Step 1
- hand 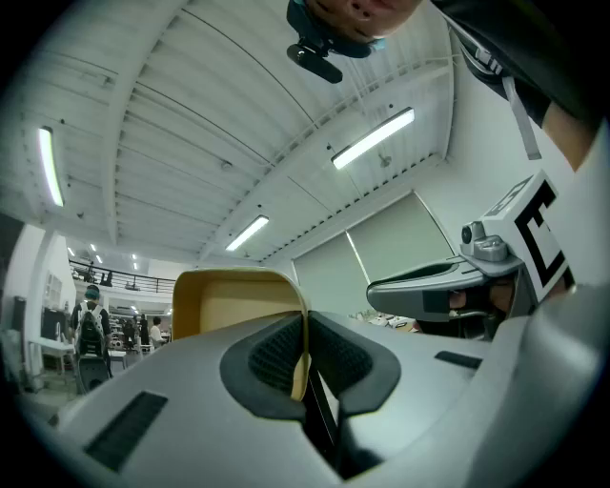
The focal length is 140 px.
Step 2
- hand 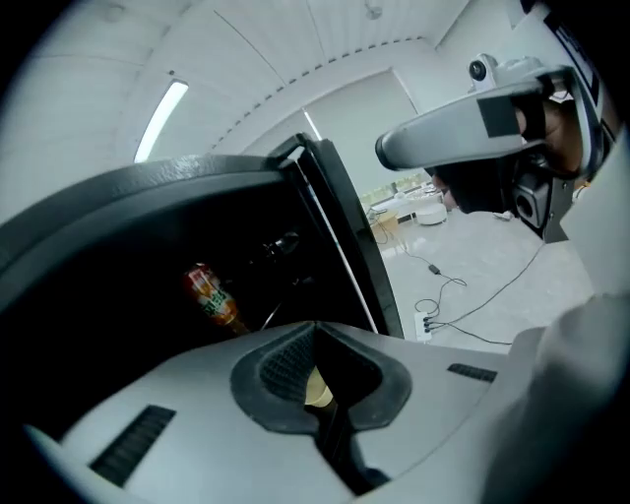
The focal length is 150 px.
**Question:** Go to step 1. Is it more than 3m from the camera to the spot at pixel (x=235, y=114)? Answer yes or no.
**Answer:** no

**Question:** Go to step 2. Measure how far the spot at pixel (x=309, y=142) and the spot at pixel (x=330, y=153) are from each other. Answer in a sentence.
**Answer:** Taking depth into account, the spot at pixel (x=309, y=142) and the spot at pixel (x=330, y=153) are 0.03m apart.

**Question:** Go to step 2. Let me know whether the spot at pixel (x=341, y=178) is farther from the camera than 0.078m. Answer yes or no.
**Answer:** yes

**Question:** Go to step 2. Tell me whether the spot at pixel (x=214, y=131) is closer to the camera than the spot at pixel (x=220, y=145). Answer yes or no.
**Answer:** yes

